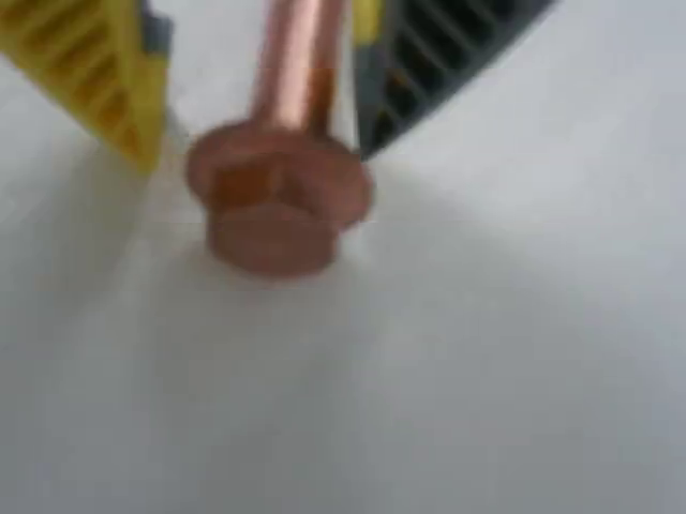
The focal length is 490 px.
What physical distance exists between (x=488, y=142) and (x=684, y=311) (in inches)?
2.61

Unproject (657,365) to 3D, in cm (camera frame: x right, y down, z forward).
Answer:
(8.6, 3.0, 12.9)

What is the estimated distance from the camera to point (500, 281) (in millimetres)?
126

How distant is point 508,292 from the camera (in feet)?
0.416

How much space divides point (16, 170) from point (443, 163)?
4.47 inches

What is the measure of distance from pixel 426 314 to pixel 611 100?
67 millimetres

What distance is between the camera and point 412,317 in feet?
0.436

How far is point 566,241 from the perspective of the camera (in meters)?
0.120

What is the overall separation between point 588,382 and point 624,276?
3.2 cm

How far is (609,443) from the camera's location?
0.139 m

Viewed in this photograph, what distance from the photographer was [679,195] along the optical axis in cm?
11.3

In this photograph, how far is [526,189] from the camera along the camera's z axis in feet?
0.383

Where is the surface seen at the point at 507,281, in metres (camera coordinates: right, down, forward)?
(0.045, 0.008, 0.126)

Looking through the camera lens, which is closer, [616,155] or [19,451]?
[616,155]

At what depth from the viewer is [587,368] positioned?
0.132m
